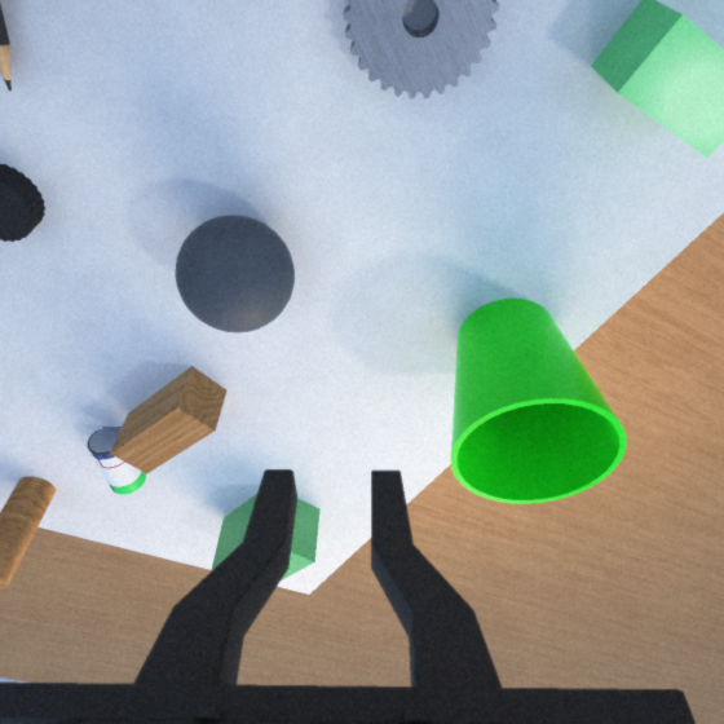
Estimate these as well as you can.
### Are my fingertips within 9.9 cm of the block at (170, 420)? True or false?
False

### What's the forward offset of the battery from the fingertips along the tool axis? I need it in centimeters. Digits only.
15.4

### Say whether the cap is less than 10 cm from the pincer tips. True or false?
False

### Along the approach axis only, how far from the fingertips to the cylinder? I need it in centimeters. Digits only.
14.4

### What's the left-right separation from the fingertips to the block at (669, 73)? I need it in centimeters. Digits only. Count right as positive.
11.5

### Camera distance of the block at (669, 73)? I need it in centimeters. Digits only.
19.4

